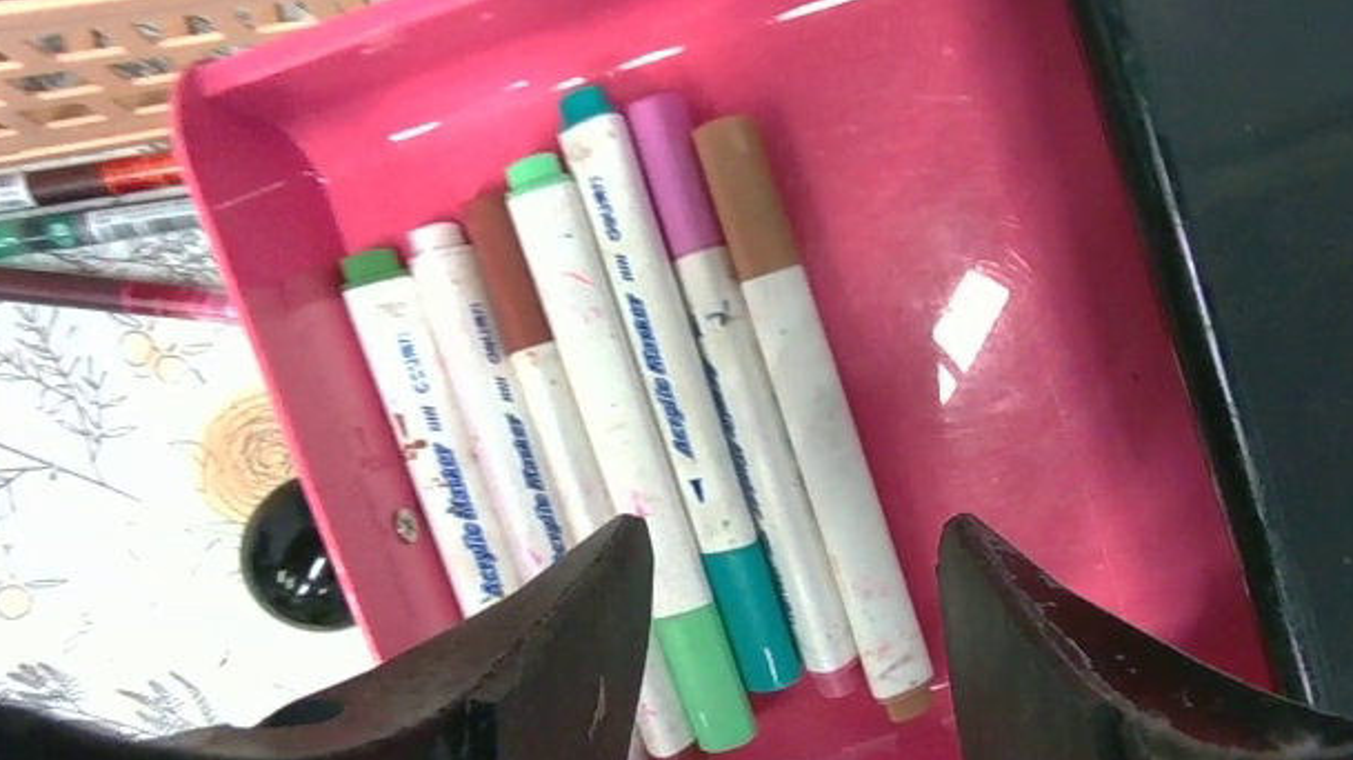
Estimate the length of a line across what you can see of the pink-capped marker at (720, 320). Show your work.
Physical size: about 12.2 cm
Endpoints: (650, 97), (840, 696)
Apparent size = sqrt((840 - 650)^2 + (696 - 97)^2) = 628 px
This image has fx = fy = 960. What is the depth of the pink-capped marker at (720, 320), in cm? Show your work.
Depth = focal length * physical size / apparent size = 960 * 12.2 / 628 = 18.6 cm
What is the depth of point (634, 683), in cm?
13.3
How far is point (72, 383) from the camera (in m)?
0.265
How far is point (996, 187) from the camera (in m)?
0.188
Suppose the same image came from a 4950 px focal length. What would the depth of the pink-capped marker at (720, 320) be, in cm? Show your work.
Depth = focal length * physical size / apparent size = 4950 * 12.2 / 628 = 96.2 cm
